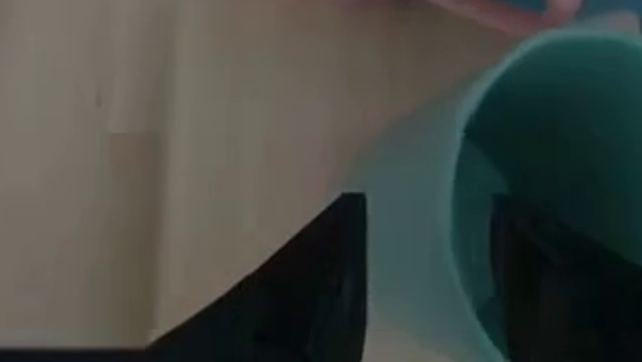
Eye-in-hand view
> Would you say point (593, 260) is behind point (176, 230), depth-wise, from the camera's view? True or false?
false
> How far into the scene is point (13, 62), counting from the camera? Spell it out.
three hundred forty-three millimetres
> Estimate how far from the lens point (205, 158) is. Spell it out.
two hundred twenty-one millimetres
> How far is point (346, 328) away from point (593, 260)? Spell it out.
thirty-one millimetres
